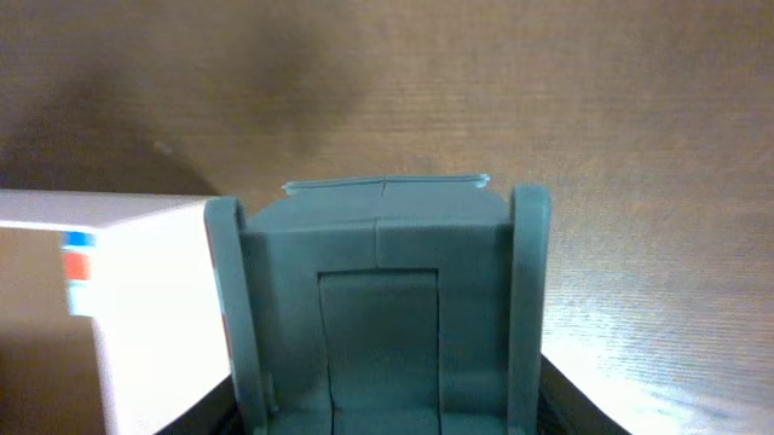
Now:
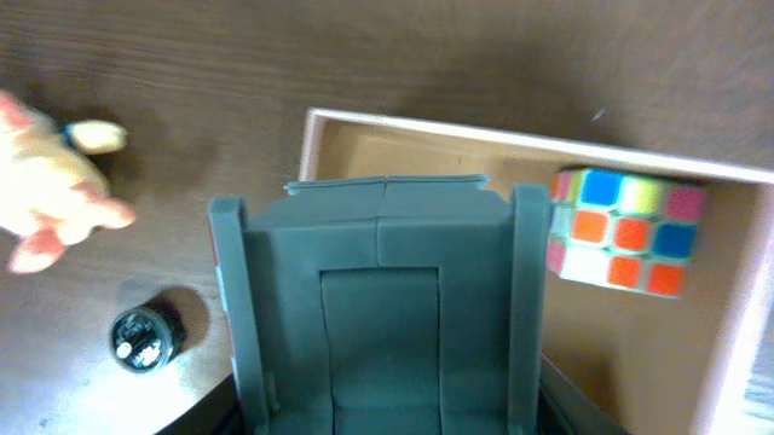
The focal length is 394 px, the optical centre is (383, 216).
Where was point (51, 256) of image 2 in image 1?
out of view
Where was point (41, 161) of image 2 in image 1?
out of view
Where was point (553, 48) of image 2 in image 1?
[105, 86]
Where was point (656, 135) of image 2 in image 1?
[210, 157]
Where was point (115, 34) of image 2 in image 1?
out of view
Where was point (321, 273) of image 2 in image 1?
moved
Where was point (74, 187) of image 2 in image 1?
out of view
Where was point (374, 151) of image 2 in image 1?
out of view
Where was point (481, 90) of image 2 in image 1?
[54, 132]
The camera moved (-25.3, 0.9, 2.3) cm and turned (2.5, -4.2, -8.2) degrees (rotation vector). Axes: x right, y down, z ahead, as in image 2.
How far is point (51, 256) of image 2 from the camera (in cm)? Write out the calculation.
Same point in image 1: out of view, so can't triangulate
Estimated depth ≈ 25.9 cm
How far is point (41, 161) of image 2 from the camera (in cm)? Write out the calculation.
Same point in image 1: out of view, so can't triangulate
Estimated depth ≈ 25.9 cm
